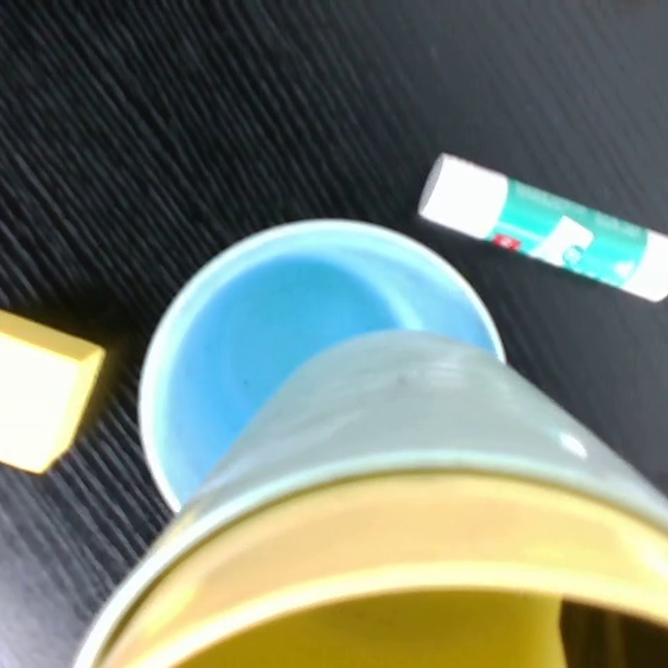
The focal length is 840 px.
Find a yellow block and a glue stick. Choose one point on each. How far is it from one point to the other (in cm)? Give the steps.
Yellow block: at (16, 379), depth ≈ 24.6 cm
Glue stick: at (473, 201), depth ≈ 26.7 cm
Gap across the image ≈ 14.8 cm
Depth gap = 26.7 - 24.6 = 2.1 cm
Distance = √(gap across the image² + depth gap²) = √(14.8² + 2.1²) = 14.9 cm
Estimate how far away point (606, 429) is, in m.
0.29
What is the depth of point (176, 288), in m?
0.28
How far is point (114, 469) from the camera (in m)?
0.28
